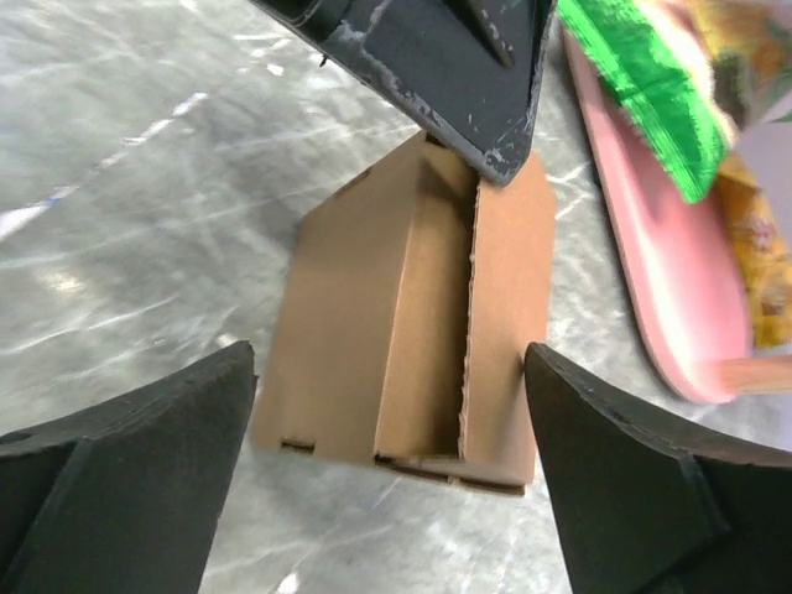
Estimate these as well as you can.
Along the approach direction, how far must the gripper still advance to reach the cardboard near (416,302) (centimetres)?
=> 0.7 cm
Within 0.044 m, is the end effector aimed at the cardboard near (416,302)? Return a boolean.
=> true
